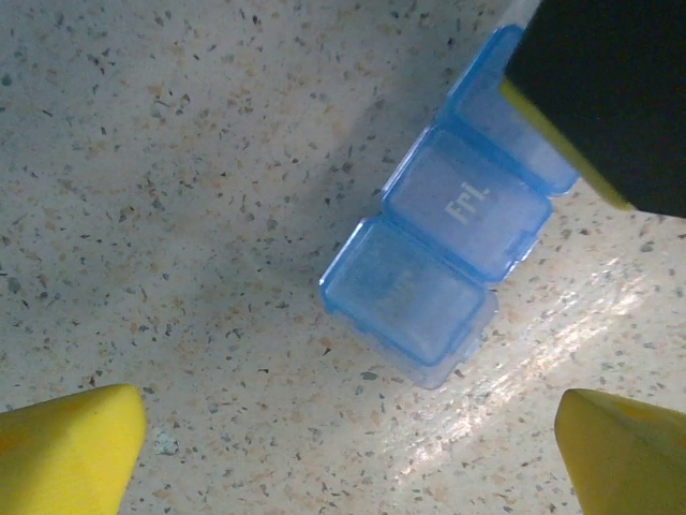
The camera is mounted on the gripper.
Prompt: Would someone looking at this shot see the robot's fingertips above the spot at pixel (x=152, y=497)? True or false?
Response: True.

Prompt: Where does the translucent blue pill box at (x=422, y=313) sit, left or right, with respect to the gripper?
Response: Pretty sure it's right.

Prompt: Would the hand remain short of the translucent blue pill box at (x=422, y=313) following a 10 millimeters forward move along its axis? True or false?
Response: true

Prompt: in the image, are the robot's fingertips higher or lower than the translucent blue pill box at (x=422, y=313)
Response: In the image, the robot's fingertips appear lower than the translucent blue pill box at (x=422, y=313).

